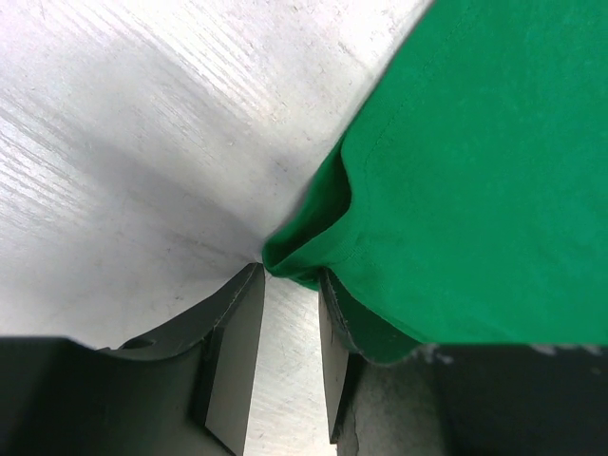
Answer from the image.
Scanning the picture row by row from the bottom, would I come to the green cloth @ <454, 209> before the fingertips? no
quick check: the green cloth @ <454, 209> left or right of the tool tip right
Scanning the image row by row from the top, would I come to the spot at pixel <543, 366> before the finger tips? no
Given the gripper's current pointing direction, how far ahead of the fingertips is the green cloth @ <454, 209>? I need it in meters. 0.046 meters
